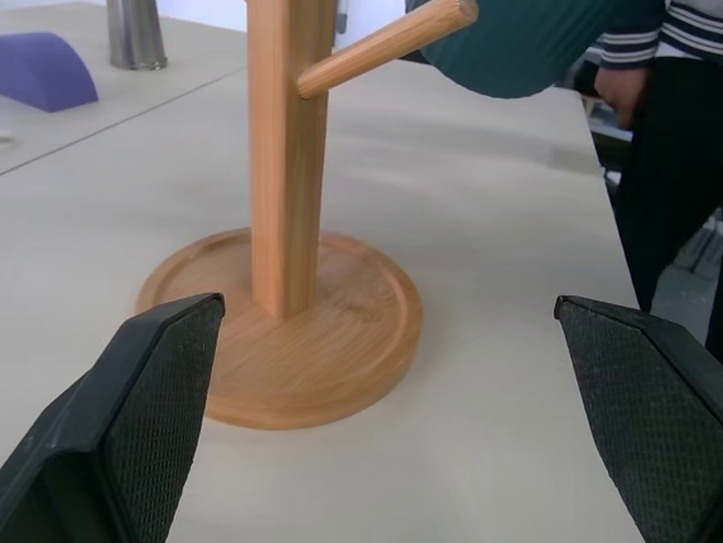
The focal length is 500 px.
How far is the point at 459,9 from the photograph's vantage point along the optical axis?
0.115 m

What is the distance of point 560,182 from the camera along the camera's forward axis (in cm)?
42.4

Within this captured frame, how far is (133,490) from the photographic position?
6.3 cm

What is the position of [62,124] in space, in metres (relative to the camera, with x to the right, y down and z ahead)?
(-0.239, -0.118, 0.388)

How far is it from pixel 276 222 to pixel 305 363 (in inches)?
2.28

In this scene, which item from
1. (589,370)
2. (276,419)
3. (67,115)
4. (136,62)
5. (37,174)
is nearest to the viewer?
(589,370)

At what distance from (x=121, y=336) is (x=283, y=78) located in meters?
0.115

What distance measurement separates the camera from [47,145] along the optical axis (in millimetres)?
354

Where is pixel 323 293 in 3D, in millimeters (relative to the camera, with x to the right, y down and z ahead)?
(-18, 11, 239)

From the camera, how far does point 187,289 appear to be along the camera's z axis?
228 mm

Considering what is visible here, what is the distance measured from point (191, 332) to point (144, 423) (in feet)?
0.070

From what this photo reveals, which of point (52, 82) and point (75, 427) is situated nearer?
point (75, 427)

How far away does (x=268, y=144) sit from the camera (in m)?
0.177

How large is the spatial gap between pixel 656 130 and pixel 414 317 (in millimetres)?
782

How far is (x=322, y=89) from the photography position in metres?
0.161

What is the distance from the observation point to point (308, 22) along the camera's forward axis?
154 millimetres

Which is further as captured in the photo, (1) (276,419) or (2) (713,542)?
(1) (276,419)

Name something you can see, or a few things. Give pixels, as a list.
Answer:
- person (693, 92)
